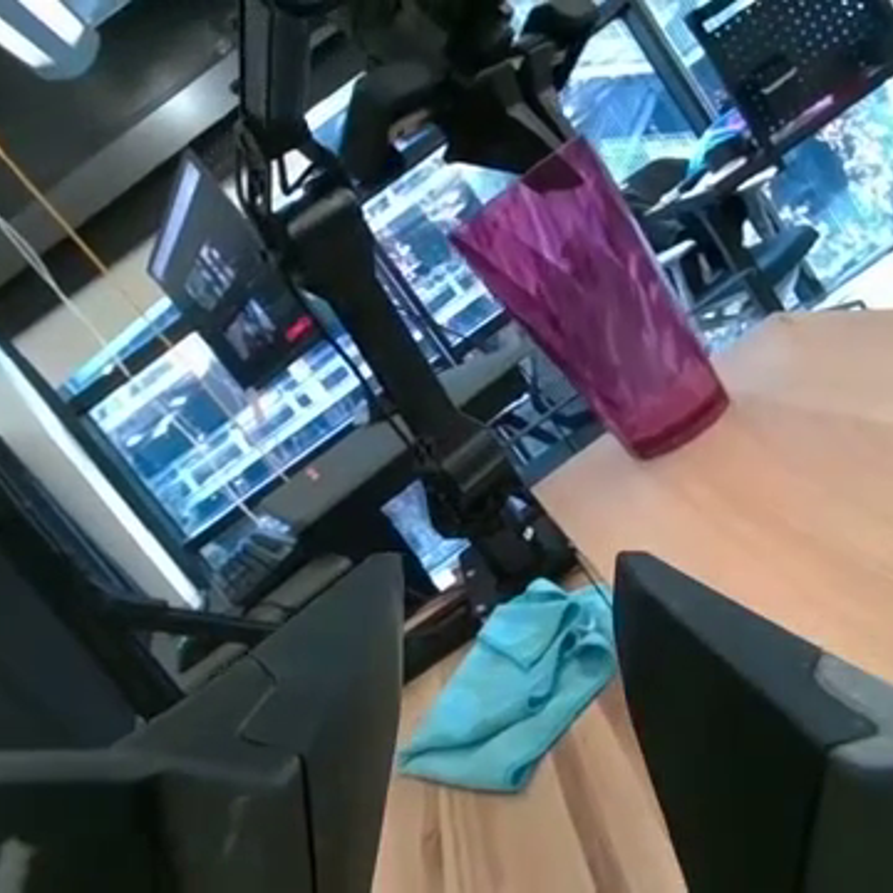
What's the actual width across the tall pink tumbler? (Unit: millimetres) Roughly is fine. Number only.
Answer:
73
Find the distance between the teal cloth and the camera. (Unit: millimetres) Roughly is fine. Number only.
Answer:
615
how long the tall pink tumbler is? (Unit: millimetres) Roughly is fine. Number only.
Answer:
161
